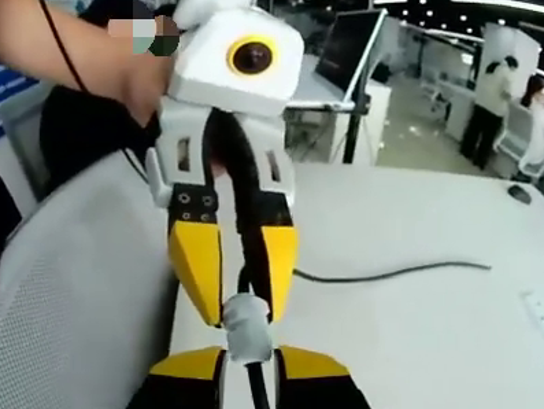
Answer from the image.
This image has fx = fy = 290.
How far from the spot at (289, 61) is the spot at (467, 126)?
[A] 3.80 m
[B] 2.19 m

A

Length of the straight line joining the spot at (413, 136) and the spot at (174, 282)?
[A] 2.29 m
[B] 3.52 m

B

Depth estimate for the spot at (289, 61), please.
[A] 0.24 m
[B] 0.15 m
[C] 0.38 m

B

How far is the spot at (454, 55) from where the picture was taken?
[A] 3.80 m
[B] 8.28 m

A

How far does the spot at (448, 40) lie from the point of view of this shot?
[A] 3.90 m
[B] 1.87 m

A

